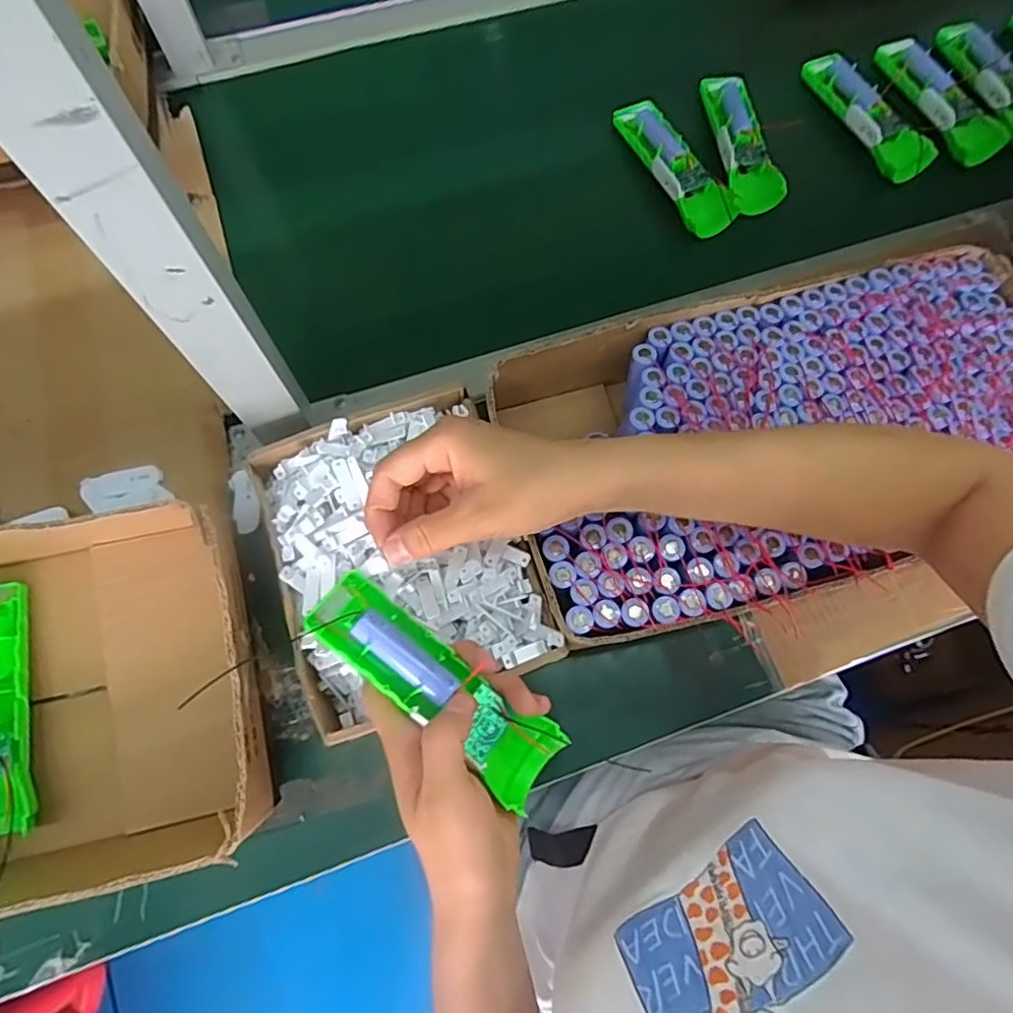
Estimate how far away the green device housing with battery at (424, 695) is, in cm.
34.9
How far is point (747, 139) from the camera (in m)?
0.582
